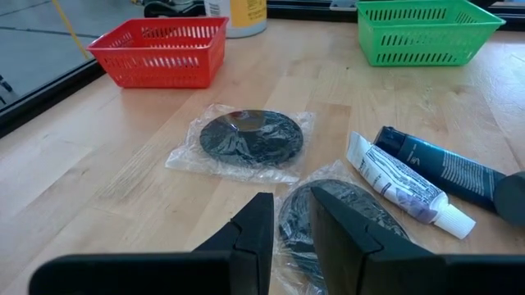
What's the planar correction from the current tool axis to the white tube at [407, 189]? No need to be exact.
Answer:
Right 0.09 m and down 0.03 m.
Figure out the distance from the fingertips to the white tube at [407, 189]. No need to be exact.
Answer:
Around 0.12 m.
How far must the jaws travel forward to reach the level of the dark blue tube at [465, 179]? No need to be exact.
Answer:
Around 0.08 m.
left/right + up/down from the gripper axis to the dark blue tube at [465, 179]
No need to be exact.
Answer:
Right 0.14 m and down 0.03 m.
